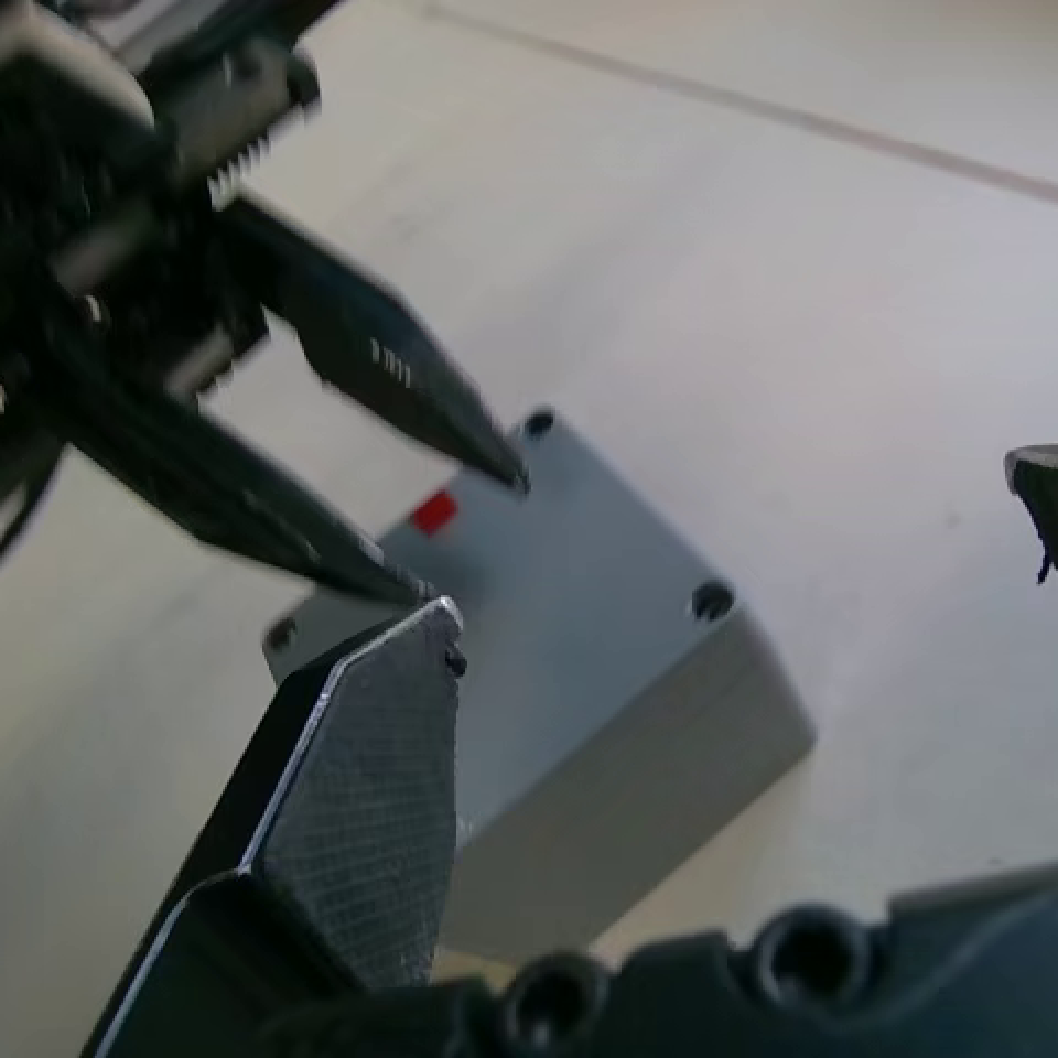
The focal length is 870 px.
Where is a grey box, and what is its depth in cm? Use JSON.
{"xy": [629, 706], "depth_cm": 13.7}
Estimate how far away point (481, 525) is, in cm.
16.9
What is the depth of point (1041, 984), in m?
0.044
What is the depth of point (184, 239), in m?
0.157
